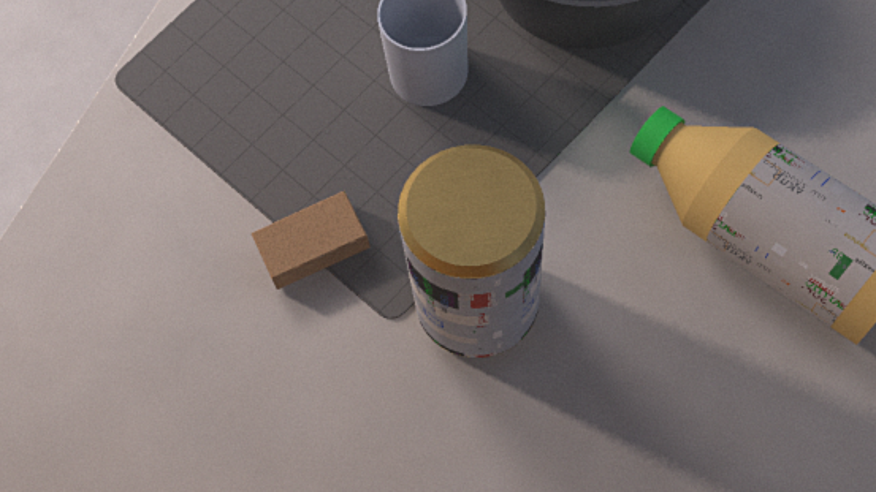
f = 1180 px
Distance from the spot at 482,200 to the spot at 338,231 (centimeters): 14 cm
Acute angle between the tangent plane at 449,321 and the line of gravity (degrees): 0 degrees
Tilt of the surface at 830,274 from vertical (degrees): 46 degrees
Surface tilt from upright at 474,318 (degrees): 0 degrees
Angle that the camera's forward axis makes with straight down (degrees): 24 degrees
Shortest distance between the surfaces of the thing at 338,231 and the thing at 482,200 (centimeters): 3 cm
